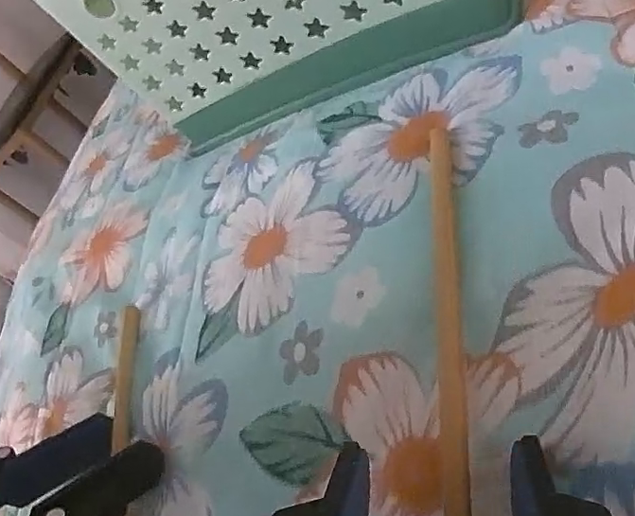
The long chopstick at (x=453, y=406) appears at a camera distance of 13.0 cm.
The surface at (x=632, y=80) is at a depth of 14.8 cm.
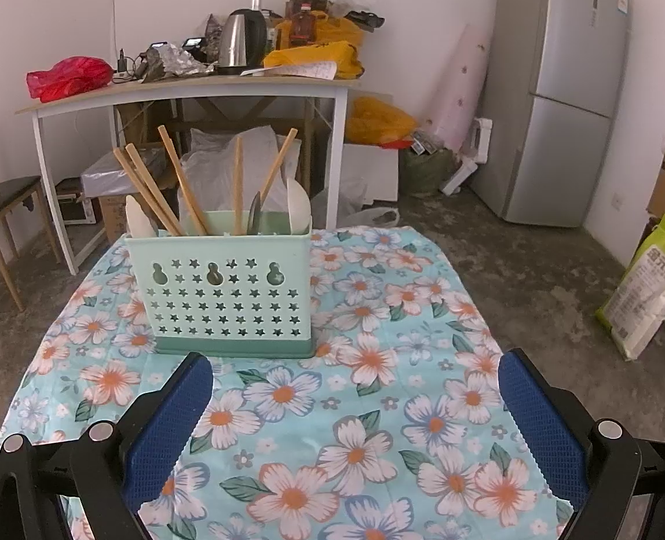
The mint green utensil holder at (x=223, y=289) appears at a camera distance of 32.8 cm.
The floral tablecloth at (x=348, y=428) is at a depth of 29.6 cm.
